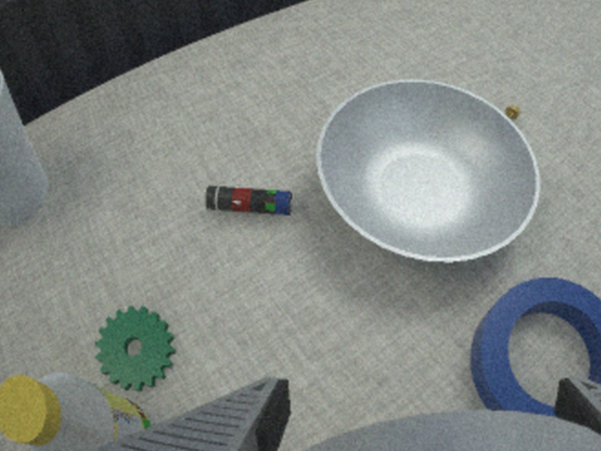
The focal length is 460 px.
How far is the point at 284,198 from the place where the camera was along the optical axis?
336mm

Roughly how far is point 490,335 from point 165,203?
26.2 cm

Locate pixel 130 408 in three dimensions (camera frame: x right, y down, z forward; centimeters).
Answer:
(-10.3, 10.6, 24.3)

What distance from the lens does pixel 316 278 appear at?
323 millimetres

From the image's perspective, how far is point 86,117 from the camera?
411 mm

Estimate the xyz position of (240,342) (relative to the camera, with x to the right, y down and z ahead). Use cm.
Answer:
(-4.2, 7.9, 30.2)

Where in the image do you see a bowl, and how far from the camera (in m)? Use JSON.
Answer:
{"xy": [428, 170], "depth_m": 0.362}

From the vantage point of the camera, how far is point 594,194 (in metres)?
0.348

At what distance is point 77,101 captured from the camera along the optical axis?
42.4cm

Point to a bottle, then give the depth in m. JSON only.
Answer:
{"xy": [66, 419], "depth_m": 0.179}

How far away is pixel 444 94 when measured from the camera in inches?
14.19

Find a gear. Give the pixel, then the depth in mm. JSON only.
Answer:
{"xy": [148, 355], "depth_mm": 292}

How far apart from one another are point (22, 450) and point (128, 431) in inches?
4.94

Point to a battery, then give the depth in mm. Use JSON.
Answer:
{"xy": [249, 199], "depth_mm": 338}

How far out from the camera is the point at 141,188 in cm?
36.7

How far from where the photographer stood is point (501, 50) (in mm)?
449

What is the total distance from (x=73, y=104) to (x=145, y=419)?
0.318m
